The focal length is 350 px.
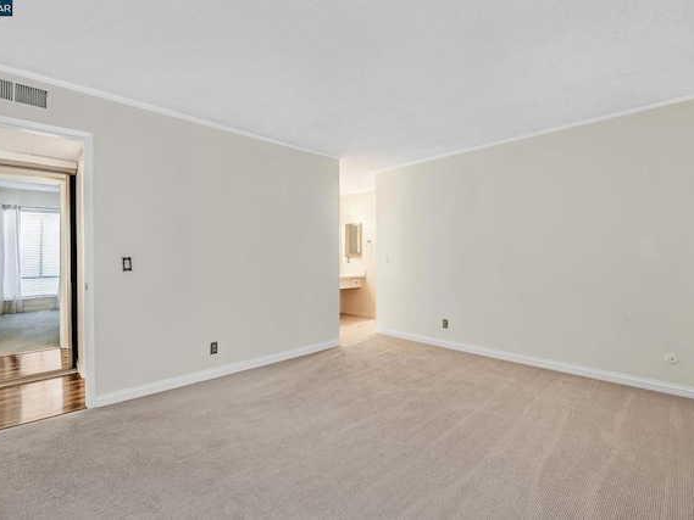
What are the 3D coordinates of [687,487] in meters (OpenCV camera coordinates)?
(1.82, 1.22, 1.93)

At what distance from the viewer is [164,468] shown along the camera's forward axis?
203 cm

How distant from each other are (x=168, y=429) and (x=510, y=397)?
9.13ft

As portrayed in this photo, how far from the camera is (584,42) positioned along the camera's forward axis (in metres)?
2.26

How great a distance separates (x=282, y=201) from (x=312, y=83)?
1669mm

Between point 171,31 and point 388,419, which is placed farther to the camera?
point 388,419

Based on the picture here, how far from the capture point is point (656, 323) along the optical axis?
3.27 metres

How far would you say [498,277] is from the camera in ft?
14.1

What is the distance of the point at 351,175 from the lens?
19.2ft

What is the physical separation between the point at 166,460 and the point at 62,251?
3.18 meters

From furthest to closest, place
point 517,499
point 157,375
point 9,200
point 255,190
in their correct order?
point 9,200 > point 255,190 > point 157,375 > point 517,499

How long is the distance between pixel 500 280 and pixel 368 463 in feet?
9.65

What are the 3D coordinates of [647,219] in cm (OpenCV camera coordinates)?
(277, -37, 332)

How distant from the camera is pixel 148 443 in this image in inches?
90.0

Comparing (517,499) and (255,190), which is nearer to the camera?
(517,499)

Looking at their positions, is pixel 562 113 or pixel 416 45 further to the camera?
pixel 562 113

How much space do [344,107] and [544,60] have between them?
1.57 m

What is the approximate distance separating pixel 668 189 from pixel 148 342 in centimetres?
486

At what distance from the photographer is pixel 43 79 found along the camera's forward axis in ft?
8.48

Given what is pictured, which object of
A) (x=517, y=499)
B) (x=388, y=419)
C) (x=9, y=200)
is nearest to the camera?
(x=517, y=499)

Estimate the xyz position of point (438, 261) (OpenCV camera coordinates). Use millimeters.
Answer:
(1248, 18, 4852)

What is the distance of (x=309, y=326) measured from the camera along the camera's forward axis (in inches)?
176

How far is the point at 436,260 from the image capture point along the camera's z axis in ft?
16.0
